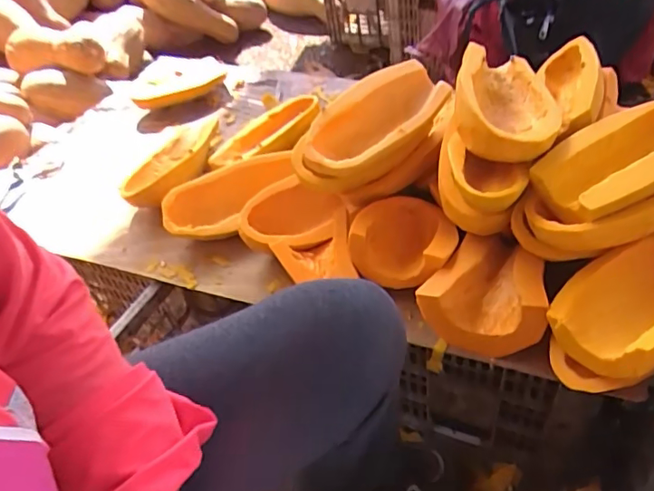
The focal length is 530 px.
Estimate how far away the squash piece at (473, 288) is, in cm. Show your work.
Edges: (415, 296), (547, 296)
Physical span ≈ 16.0 cm
Span in pixels = 547 - 415 = 132 px
Distance from the camera = focal length * physical span / span in pixels = 530 * 16.0 / 132 = 64.2 cm
